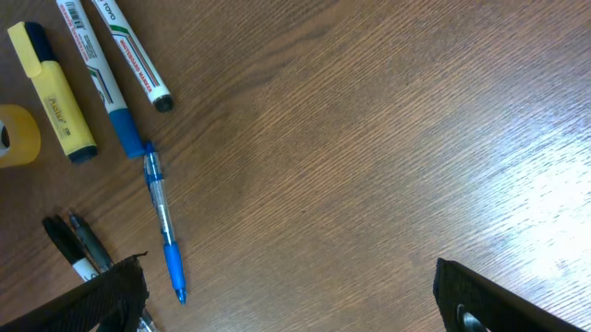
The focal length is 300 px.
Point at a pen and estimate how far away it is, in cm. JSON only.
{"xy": [152, 171], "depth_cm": 24.4}
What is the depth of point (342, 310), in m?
0.243
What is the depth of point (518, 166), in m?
0.204
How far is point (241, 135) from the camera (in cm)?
23.5
